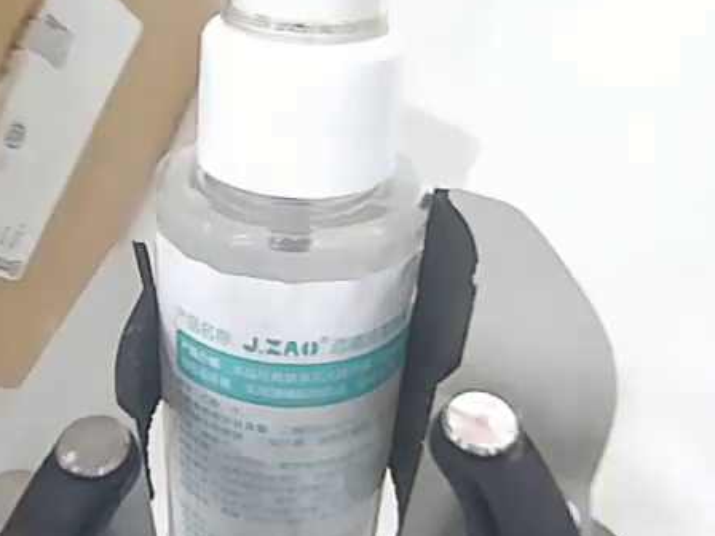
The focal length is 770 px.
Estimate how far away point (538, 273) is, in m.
0.102
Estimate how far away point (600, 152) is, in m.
0.339
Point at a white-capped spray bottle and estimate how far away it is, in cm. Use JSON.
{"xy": [291, 211], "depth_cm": 9.5}
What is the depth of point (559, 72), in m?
0.350
